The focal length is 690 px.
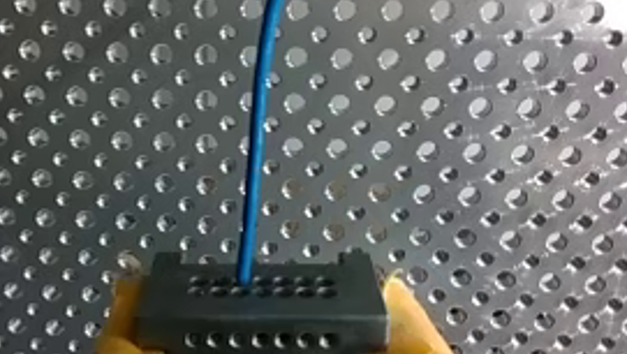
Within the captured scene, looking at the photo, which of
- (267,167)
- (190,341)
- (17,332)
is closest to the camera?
(190,341)

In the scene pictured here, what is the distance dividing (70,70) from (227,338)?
0.230 m

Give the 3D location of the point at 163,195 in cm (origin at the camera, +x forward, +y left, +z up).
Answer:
(32.5, 7.1, -0.9)

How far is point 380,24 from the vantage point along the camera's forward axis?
0.302m

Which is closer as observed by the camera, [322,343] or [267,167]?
[322,343]

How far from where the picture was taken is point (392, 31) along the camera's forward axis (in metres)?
0.303

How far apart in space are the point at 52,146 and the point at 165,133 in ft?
0.180

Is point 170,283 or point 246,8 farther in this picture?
point 246,8

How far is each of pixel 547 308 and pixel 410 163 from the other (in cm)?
9.7

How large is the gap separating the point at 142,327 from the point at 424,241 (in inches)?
9.14

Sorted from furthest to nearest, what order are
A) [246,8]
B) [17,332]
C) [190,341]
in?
[17,332] → [246,8] → [190,341]

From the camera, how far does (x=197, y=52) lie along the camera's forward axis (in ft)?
1.005

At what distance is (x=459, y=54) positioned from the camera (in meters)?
0.305

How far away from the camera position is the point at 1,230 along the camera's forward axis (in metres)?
0.331

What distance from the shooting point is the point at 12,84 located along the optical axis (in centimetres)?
31.1

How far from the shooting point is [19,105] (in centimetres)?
31.4

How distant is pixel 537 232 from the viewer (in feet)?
1.073

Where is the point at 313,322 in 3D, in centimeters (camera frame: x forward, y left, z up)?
(11.3, 0.0, -2.4)

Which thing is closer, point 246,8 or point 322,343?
point 322,343

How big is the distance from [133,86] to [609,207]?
0.721 ft

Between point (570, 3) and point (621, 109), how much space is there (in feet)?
0.173

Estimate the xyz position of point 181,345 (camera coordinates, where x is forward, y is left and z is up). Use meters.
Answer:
(0.114, 0.022, -0.028)

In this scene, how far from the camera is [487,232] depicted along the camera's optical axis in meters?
0.327
